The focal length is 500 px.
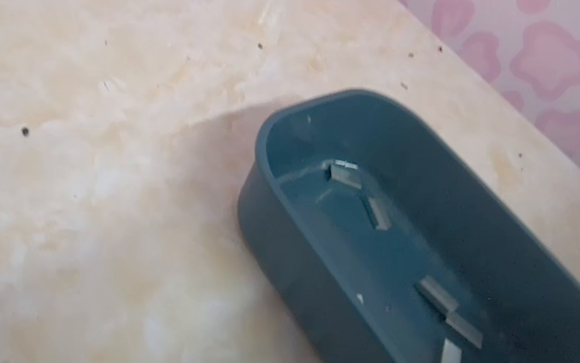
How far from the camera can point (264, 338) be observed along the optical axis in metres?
0.298

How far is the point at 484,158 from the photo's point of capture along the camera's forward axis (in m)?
0.533

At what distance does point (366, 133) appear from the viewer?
393mm

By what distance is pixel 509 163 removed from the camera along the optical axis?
54.5 centimetres

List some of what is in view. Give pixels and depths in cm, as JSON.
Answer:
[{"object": "staples", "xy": [452, 358], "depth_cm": 34.7}]

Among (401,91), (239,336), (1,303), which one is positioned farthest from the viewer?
(401,91)

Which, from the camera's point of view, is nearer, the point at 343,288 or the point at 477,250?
the point at 343,288

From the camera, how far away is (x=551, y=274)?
0.355 meters

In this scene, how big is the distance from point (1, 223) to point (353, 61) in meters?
0.384

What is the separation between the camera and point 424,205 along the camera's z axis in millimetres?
394

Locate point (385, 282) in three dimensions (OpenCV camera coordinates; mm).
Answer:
(61, 63, 365)

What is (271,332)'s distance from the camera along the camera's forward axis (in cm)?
30.3

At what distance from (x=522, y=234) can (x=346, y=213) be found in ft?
0.368

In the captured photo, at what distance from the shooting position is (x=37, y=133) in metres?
0.300

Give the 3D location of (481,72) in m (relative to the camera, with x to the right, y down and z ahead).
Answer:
(0.247, -0.139, 0.707)

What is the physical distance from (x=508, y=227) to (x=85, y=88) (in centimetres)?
30.6

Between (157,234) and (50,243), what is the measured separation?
0.064 metres

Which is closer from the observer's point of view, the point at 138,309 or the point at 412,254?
the point at 138,309
